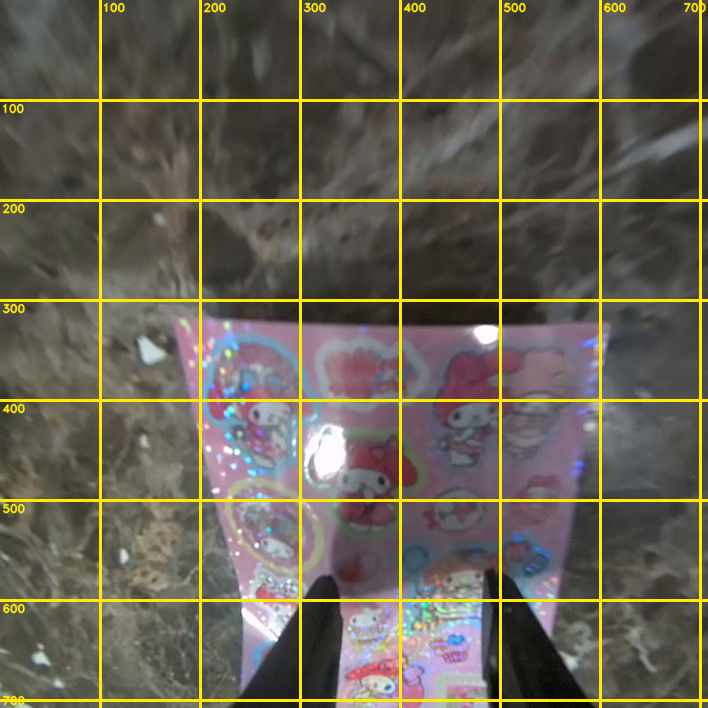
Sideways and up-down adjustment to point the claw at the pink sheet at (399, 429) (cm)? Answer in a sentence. Move 0.2 centimetres left and 3.5 centimetres up.
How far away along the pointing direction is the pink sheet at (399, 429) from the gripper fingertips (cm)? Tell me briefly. 1.2 centimetres along the approach axis.
